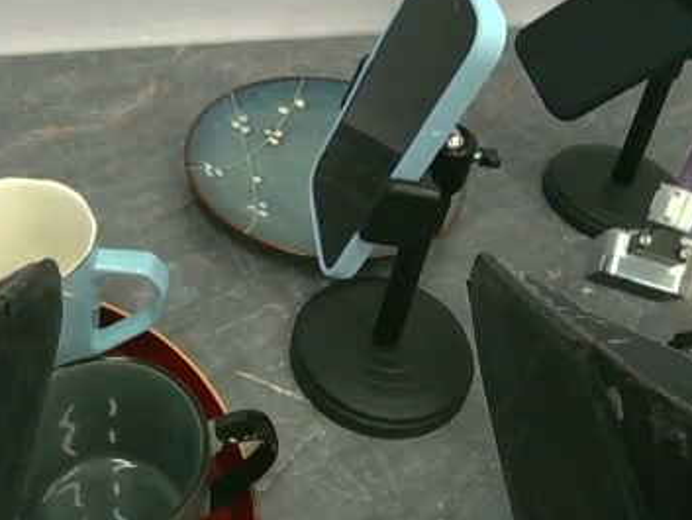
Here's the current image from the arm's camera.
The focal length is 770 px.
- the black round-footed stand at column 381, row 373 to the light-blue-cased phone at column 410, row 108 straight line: 0.193 meters
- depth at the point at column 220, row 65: 0.685 meters
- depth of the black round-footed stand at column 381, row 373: 0.460 meters
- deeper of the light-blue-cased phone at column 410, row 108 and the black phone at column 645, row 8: the black phone
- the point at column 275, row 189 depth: 0.568 meters
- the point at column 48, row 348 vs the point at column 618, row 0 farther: the point at column 618, row 0
